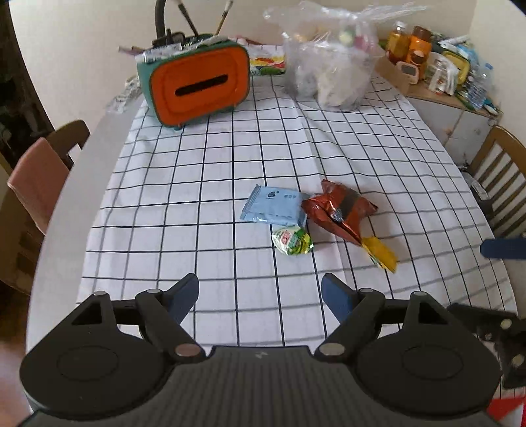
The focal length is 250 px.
Prompt: Say how far the cluttered side cabinet located at [437, 76] is from the small green packet located at [293, 241].
1: 726 mm
2: 1498 mm
3: 3092 mm
4: 6383 mm
Response: 1

Prompt: Set the gripper width for the small green packet located at [293, 241]: how wide is it?
1: 88 mm
2: 26 mm
3: 48 mm
4: 160 mm
Response: 3

Prompt: closer one? the light blue packet located at [274, 209] / the cluttered side cabinet
1: the cluttered side cabinet
2: the light blue packet
Response: 2

Prompt: Looking at this photo, is the red-brown foil bag or the orange-and-green box farther from where the picture was taken?
1: the red-brown foil bag
2: the orange-and-green box
Response: 2

